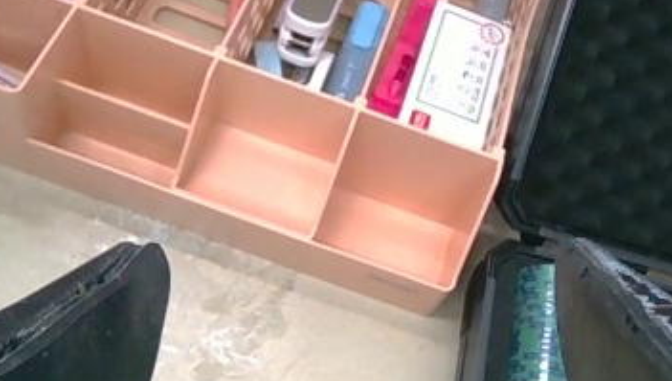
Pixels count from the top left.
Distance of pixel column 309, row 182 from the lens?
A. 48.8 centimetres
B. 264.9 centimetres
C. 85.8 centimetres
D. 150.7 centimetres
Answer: A. 48.8 centimetres
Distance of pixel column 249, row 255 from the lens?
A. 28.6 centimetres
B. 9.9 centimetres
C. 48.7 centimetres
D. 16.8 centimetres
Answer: C. 48.7 centimetres
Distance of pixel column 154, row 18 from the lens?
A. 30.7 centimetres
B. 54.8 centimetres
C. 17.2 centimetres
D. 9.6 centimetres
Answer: B. 54.8 centimetres
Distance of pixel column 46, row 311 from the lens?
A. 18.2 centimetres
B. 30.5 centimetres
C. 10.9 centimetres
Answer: C. 10.9 centimetres
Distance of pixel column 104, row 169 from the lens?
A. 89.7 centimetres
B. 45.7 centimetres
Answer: B. 45.7 centimetres
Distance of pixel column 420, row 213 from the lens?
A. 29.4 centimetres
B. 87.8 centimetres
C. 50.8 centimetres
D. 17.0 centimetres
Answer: C. 50.8 centimetres
